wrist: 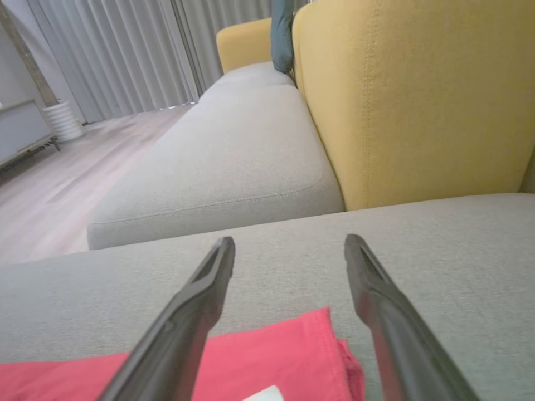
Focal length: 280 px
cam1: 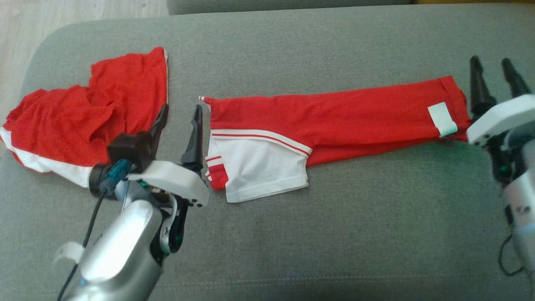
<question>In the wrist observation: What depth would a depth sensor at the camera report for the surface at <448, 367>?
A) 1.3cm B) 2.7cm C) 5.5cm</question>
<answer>C</answer>
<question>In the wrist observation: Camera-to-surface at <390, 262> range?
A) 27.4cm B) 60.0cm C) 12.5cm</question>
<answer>A</answer>
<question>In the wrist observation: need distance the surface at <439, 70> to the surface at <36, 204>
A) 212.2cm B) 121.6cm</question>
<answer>A</answer>
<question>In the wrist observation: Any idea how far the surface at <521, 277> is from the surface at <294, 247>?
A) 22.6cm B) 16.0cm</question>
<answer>A</answer>
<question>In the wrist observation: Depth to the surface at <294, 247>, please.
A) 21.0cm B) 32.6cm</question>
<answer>B</answer>
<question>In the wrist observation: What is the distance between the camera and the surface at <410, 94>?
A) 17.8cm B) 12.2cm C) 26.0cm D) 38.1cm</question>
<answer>D</answer>
